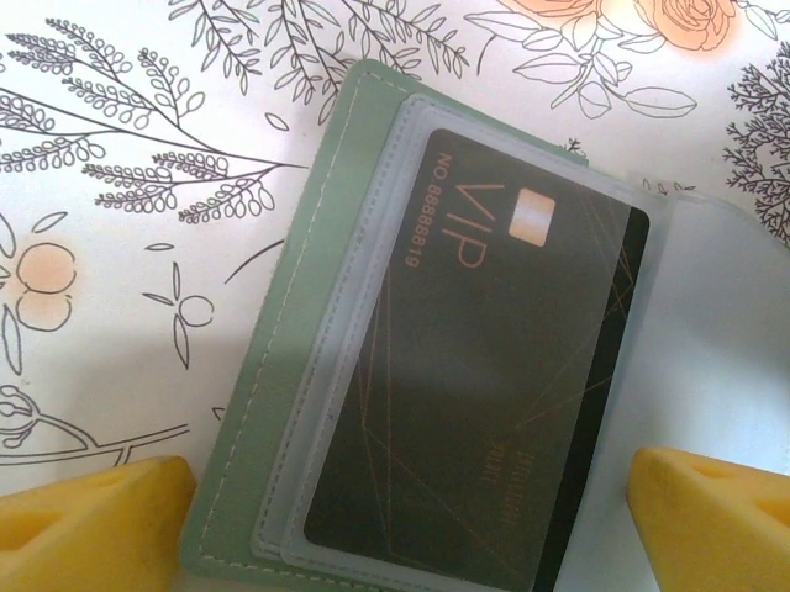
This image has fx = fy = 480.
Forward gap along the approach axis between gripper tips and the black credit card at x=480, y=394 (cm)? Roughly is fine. 1 cm.
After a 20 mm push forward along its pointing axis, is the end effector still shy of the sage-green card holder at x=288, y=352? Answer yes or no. No.
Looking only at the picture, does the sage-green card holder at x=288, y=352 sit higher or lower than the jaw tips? Higher.
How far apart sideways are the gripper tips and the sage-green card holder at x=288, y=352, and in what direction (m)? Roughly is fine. Left 0.02 m.
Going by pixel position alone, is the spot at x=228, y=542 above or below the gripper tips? Below.
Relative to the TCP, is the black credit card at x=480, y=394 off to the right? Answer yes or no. Yes.
